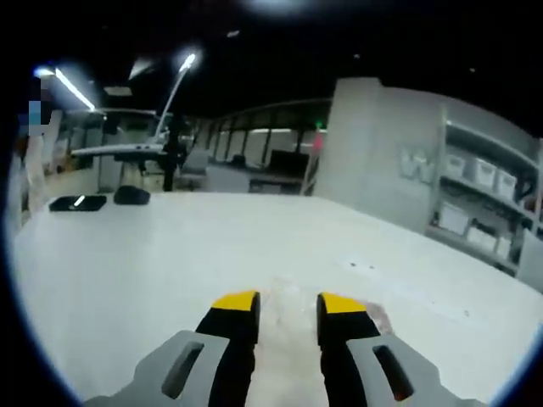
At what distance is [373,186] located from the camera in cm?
229.2

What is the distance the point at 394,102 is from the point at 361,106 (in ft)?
1.82

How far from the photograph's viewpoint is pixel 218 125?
15.860 feet

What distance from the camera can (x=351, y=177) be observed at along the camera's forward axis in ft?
7.80

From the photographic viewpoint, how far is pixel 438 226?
1.42 m

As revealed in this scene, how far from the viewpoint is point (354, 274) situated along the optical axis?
0.817 feet

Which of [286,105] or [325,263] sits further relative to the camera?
[286,105]

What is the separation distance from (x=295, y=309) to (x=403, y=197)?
97.45 inches

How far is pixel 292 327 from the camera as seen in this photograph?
0.444 feet

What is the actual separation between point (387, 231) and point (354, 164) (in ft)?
6.56

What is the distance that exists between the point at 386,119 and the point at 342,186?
1254mm

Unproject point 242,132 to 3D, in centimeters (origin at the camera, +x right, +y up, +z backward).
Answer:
(-112.0, 210.9, -447.8)

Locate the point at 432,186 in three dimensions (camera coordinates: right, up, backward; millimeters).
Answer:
(1947, 306, -1747)

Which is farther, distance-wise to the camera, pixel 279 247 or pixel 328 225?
pixel 328 225

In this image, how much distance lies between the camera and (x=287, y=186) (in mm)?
2483

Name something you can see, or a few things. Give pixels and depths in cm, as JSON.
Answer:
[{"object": "resealable bag", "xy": [293, 318], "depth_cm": 14.7}]

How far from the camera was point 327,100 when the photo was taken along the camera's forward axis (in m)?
3.06

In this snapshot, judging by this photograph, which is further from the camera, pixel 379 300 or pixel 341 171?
pixel 341 171
